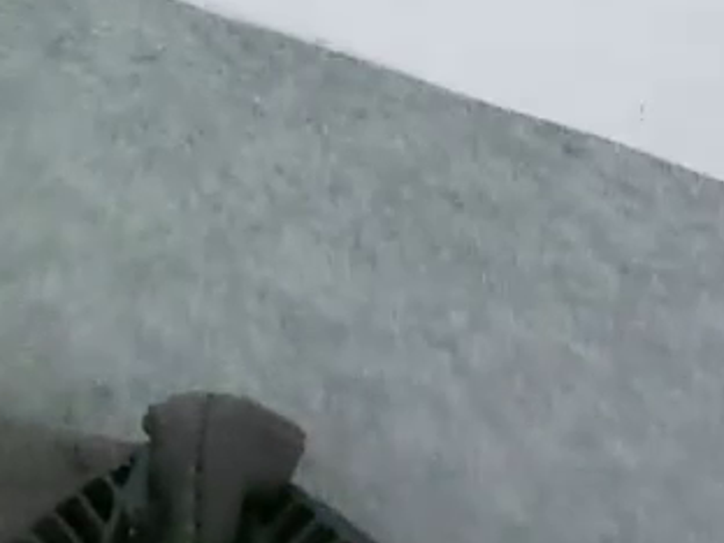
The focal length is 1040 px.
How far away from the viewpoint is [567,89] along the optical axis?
506mm

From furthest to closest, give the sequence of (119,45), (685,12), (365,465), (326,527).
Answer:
(685,12), (119,45), (365,465), (326,527)

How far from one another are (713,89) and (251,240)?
0.245 meters

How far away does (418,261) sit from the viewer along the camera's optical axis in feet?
1.395

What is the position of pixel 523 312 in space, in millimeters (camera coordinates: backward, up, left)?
(-435, -17, -66)

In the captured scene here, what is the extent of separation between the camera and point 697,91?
0.509 metres

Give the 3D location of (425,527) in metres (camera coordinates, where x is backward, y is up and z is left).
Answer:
(-0.356, -0.087, -0.022)

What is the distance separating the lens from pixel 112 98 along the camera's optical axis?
40.1 centimetres

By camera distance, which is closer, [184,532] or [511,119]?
[184,532]

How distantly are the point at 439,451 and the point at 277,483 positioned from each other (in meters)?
0.255

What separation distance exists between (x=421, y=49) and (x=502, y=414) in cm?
18.0

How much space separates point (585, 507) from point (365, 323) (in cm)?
10.5

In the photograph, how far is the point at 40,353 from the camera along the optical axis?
1.074 ft

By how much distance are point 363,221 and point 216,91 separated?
3.19 inches

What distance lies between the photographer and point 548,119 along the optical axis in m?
0.520

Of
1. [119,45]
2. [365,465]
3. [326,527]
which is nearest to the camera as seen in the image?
[326,527]

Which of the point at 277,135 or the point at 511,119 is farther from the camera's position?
the point at 511,119

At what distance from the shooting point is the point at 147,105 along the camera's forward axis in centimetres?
40.8

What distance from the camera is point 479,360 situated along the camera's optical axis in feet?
1.342

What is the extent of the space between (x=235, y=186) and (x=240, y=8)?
103 millimetres

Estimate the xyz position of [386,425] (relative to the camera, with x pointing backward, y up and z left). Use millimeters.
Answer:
(-372, -55, -9)

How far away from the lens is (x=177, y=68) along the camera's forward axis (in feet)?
1.398
